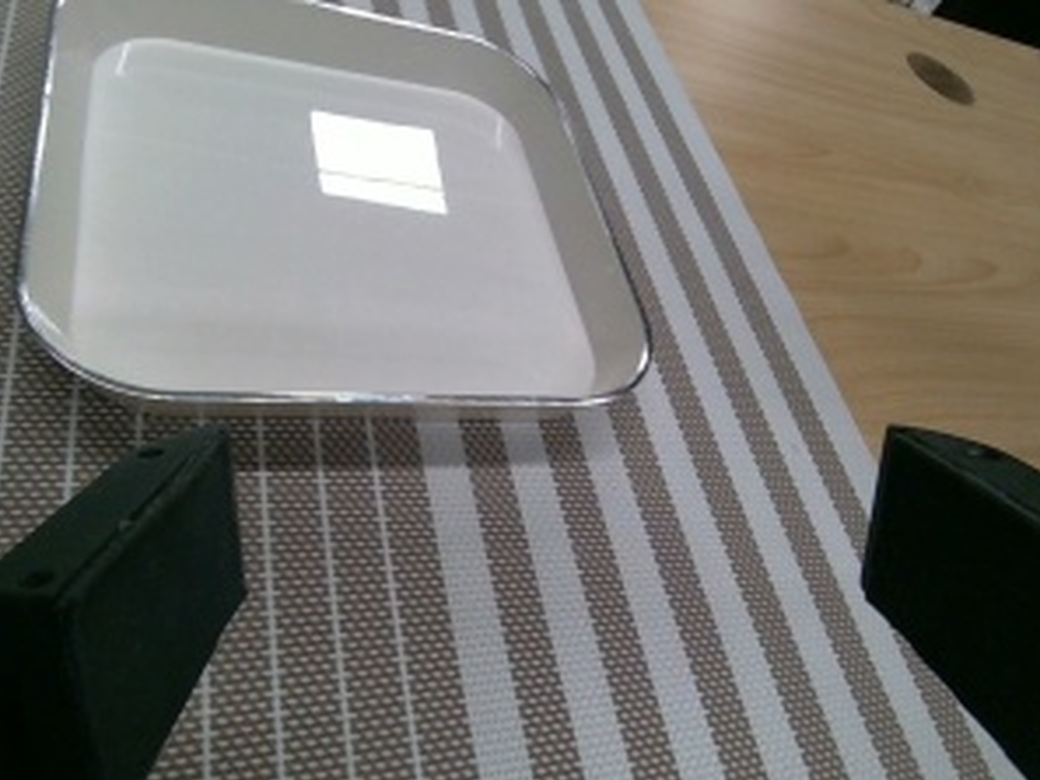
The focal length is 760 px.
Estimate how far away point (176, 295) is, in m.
0.18
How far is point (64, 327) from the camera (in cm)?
16.7
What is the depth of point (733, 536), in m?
0.20
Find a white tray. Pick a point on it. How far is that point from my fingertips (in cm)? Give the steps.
Where the fingertips would meet: pixel (551, 470), depth ~ 11.4 cm
White tray: pixel (323, 211), depth ~ 21.6 cm
Ahead = object depth - fingertip depth = 21.6 - 11.4 = 10.2 cm
Right of the fingertips ~ -5.6 cm
Down from the fingertips ~ -6.7 cm
Total distance = sqrt(ahead**2 + right**2 + down**2) = sqrt(10.2**2 + (-5.6)**2 + (-6.7)**2) = 13.4 cm
